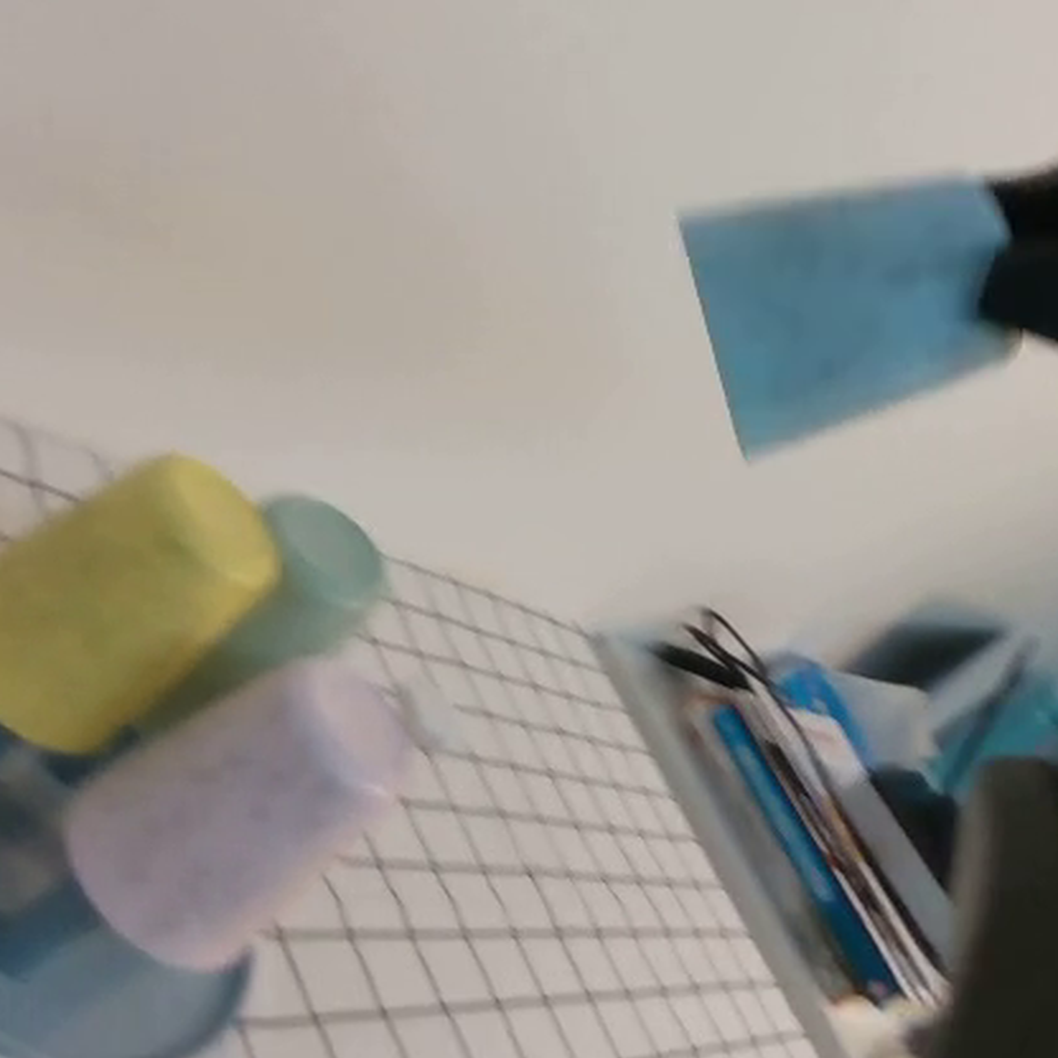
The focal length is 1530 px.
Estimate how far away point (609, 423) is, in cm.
87.3
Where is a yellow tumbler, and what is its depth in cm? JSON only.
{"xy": [80, 624], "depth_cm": 45.5}
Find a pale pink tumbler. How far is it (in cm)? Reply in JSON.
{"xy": [214, 822], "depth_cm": 43.8}
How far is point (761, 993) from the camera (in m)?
0.967
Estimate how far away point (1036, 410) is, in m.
1.117
